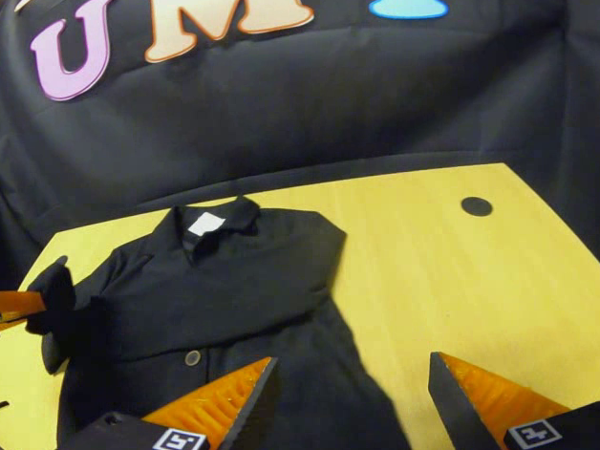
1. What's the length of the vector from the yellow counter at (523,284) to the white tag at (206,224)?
The distance is about 0.490 m.
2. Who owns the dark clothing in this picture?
Can't tell from the photo.
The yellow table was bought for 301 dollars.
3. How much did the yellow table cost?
The yellow table cost 301 dollars.
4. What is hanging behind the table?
A black cloth
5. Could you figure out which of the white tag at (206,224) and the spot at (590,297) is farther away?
I think the white tag at (206,224).
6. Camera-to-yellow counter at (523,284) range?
It's roughly 0.305 m from the lens.
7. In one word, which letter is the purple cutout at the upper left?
U
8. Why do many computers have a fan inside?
The fan moves air to keep the parts from overheating.
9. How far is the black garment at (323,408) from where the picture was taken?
Roughly 0.235 m from the viewpoint.
